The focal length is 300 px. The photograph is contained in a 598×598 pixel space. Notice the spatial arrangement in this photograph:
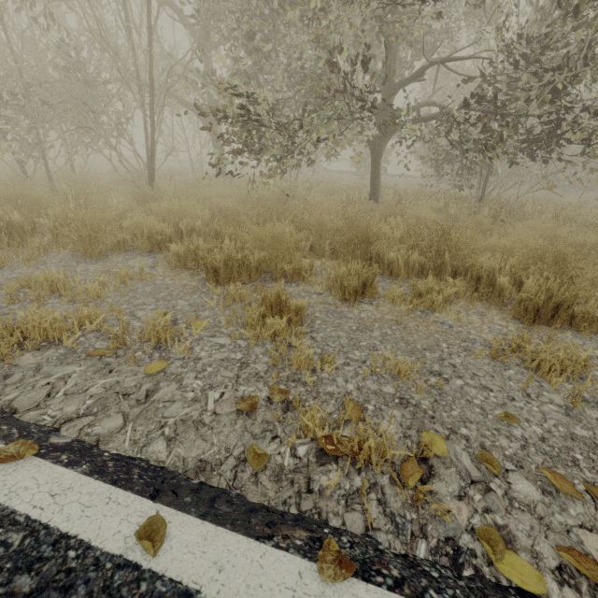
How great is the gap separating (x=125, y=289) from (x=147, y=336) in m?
1.07

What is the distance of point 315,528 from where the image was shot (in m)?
1.04

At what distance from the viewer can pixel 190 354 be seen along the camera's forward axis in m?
2.02

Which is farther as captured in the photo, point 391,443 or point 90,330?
point 90,330

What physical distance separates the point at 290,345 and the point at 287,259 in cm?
134

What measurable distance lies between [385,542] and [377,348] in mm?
1314

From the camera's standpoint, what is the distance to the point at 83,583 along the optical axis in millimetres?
798

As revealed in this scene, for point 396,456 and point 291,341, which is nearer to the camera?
point 396,456

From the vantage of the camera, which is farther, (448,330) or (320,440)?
(448,330)

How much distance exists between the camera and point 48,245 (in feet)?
12.4

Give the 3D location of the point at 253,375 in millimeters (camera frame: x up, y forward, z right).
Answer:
(-475, 1863, -282)

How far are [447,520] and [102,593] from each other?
1.10 m

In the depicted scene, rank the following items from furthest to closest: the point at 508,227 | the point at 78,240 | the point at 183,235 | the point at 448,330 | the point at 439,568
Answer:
1. the point at 508,227
2. the point at 183,235
3. the point at 78,240
4. the point at 448,330
5. the point at 439,568

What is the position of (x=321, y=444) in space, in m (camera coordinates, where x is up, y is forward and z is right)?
(-0.66, 1.35, 0.10)

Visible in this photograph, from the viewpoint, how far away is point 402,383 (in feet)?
6.15

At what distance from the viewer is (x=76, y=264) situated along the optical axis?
3.43 m

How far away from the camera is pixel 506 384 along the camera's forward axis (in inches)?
75.9

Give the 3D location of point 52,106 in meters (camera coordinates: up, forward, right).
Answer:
(4.76, 7.38, -6.08)

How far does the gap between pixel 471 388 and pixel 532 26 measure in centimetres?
780

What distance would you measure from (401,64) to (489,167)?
13.5 ft

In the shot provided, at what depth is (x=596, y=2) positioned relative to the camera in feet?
14.7

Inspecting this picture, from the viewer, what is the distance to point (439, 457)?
55.1 inches

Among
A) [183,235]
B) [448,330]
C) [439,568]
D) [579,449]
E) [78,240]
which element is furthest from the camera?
[183,235]
